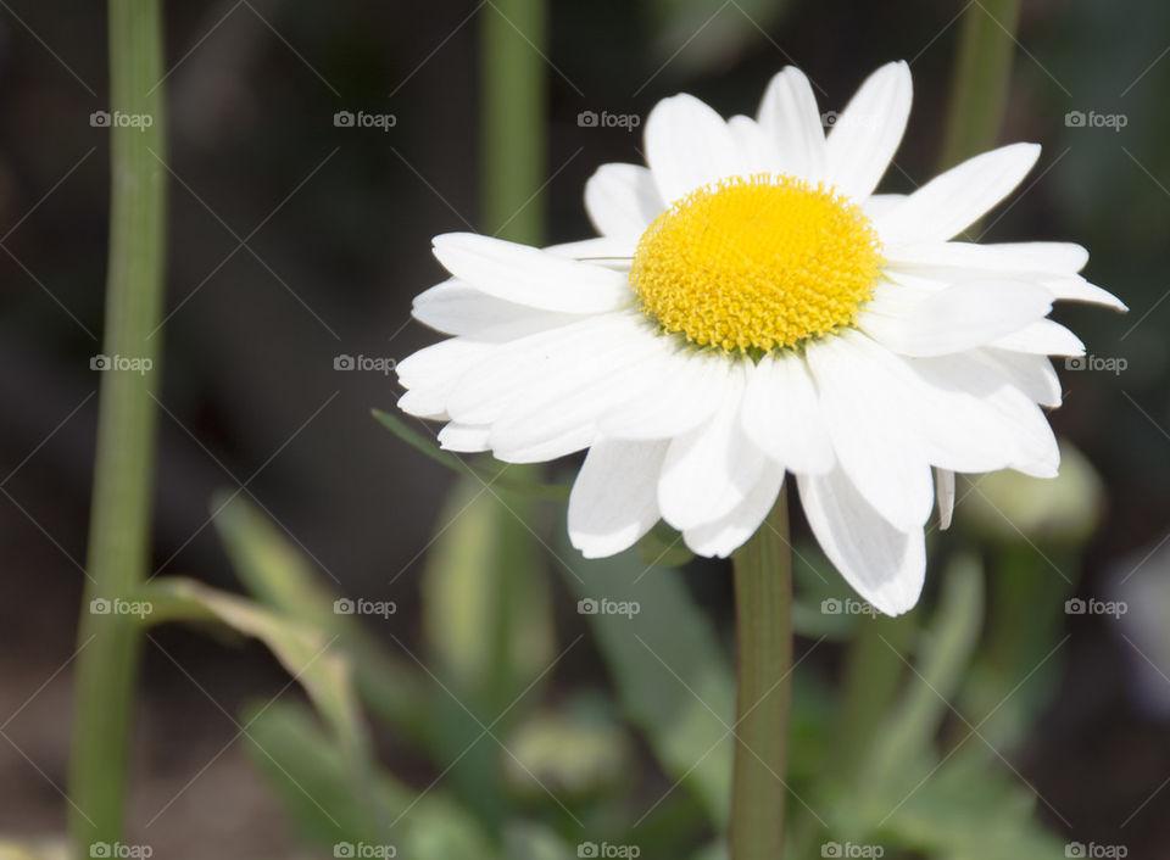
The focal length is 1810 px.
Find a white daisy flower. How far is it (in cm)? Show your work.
Location: (763, 335)
Opposite edges: (397, 369), (1124, 306)
Span in the image = √((1124 − 397)² + (369 − 306)²) = 730 px
Physical span ≈ 5.7 cm
Distance from the camera = focal length × physical span ÷ span in the image = 1810 × 5.7 ÷ 730 = 14.1 cm
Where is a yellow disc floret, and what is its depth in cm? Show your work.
Location: (757, 264)
Opposite edges: (630, 277), (879, 250)
Span in the image = √((879 − 630)² + (277 − 250)²) = 250 px
Physical span ≈ 2.0 cm
Distance from the camera = focal length × physical span ÷ span in the image = 1810 × 2.0 ÷ 250 = 14.5 cm
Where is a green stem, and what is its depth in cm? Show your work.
Location: (763, 690)
Opposite edges: (756, 858), (781, 492)
Span in the image = √((781 − 756)² + (858 − 492)²) = 367 px
Physical span ≈ 3.0 cm
Distance from the camera = focal length × physical span ÷ span in the image = 1810 × 3.0 ÷ 367 = 14.8 cm
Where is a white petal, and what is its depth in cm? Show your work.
Location: (1006, 264)
Opposite edges: (884, 250), (1127, 308)
Span in the image = √((1127 − 884)² + (308 − 250)²) = 250 px
Physical span ≈ 2.0 cm
Distance from the camera = focal length × physical span ÷ span in the image = 1810 × 2.0 ÷ 250 = 14.5 cm
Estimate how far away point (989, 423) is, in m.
0.133
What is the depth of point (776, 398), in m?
0.137
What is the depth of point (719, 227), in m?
0.145
